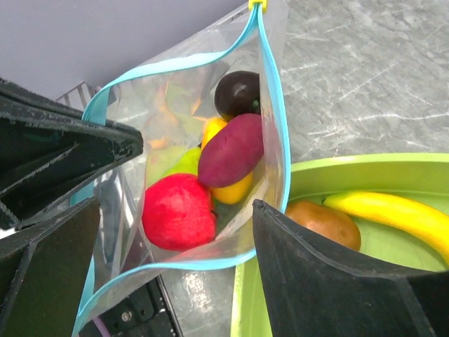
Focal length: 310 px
### Before grasping the green tray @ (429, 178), should you move the gripper right? (Y/N)
Y.

### how far sideways is the yellow banana from the tool tip
Measure in meters.
0.210 to the right

### Please find the distance between the red apple @ (179, 217) and the gripper's fingertips. Measure in meters.
0.123

